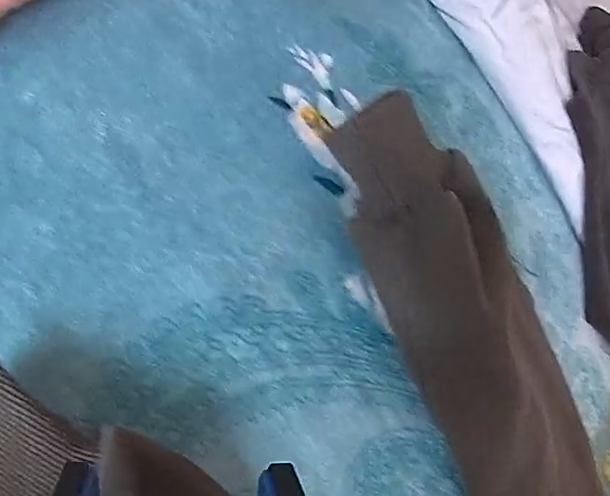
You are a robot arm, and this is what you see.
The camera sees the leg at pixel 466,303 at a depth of 10.9 in.
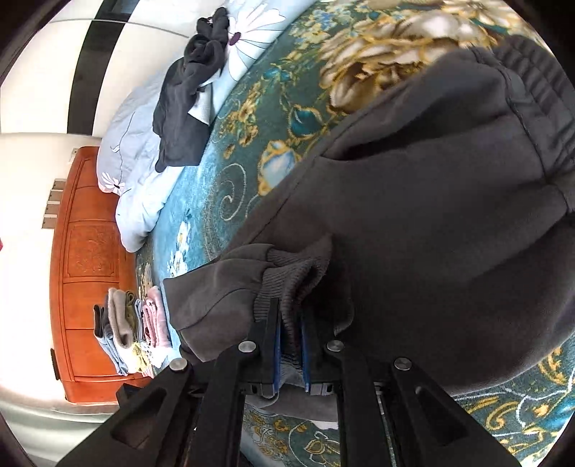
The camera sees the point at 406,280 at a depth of 4.1 in.
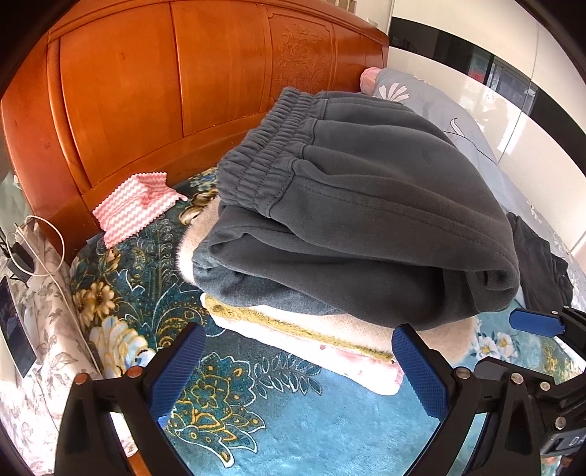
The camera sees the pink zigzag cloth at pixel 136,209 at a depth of 15.6 in.
